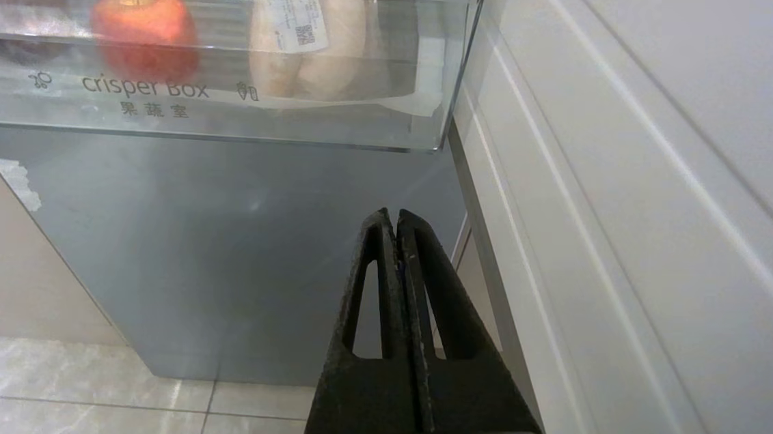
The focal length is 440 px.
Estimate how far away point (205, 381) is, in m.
1.077
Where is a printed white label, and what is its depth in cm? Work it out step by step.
Position in the image: (308, 18)
Edges: (274, 26), (322, 13)
Size in pixels = sqrt((322 - 274)^2 + (26 - 13)^2) = 50 px
True size: about 3.5 cm
Depth = focal length * true size / size in pixels = 440 * 3.5 / 50 = 30.8 cm
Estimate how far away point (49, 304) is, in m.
0.984
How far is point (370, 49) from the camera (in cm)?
31.5
